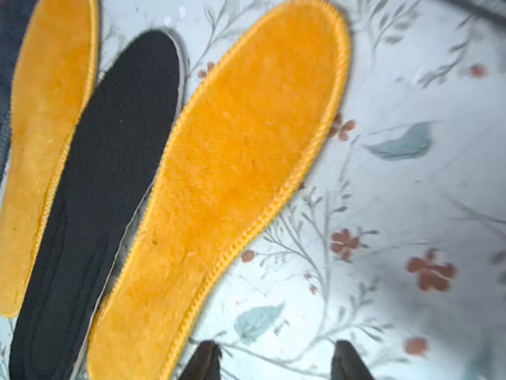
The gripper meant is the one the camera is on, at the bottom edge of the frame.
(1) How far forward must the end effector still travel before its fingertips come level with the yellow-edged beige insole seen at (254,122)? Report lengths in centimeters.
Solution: Around 9.8 cm forward.
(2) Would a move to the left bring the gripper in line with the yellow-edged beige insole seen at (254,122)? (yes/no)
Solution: yes
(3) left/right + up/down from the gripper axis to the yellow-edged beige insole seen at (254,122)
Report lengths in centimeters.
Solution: It's 1.2 cm left and 3.8 cm up.
